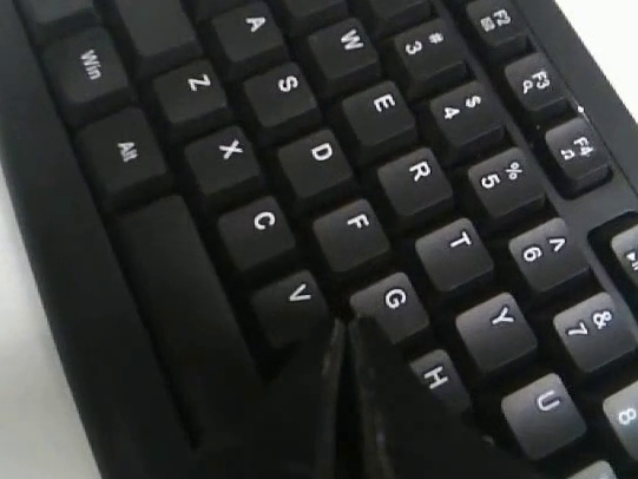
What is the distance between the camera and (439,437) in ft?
0.236

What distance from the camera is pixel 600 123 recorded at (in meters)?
0.141

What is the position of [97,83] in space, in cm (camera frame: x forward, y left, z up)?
(14.2, 5.3, 3.8)

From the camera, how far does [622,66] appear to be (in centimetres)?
16.6

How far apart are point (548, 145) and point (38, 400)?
0.438 ft

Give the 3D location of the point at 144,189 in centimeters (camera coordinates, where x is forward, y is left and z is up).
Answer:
(13.6, 4.0, 1.2)

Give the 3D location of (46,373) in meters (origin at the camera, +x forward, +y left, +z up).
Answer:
(0.141, 0.064, -0.031)

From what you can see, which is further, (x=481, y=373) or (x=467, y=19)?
(x=467, y=19)

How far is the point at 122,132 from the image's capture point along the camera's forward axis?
0.455ft

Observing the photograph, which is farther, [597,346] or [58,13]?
[58,13]

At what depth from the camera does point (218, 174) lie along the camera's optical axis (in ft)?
0.443

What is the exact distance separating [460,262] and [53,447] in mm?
102

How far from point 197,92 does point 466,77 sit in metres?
0.066

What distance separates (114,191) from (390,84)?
70mm

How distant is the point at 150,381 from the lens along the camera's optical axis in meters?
0.127

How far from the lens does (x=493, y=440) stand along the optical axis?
0.400 feet

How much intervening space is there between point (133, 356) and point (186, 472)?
0.229 feet

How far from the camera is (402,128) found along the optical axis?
0.137m

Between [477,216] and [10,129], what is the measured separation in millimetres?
113

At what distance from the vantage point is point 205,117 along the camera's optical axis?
0.455 ft

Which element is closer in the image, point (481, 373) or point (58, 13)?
point (481, 373)
